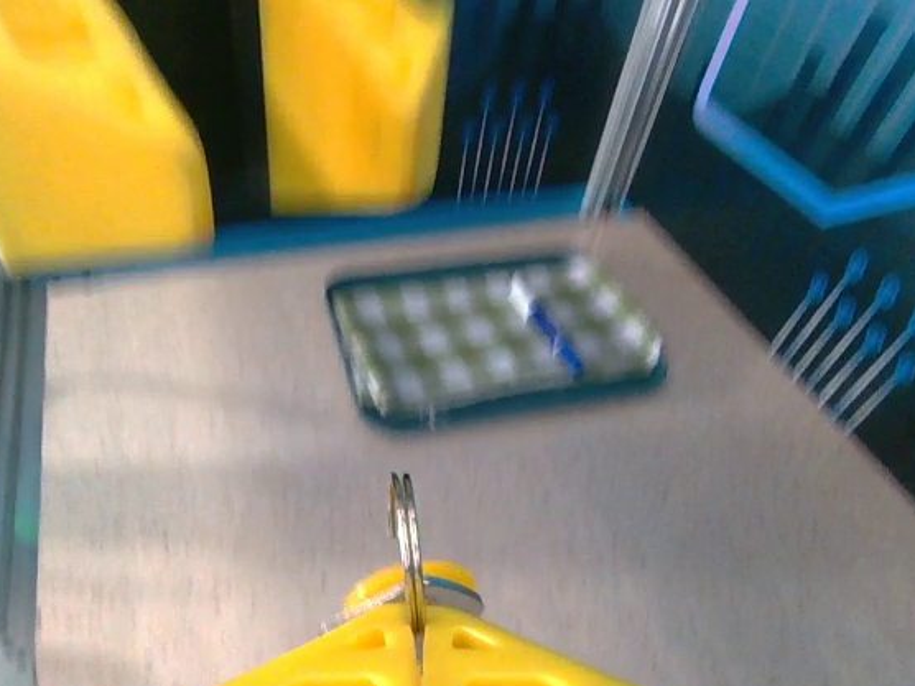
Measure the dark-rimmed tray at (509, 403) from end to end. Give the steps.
Actual size ≈ 31.4 cm
Edge pixels: (343, 357), (650, 321)
Apparent size = √((650 - 343)² + (357 - 321)²) = 309 px
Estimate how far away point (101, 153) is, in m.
0.08
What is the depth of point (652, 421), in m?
0.59
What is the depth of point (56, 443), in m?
0.52
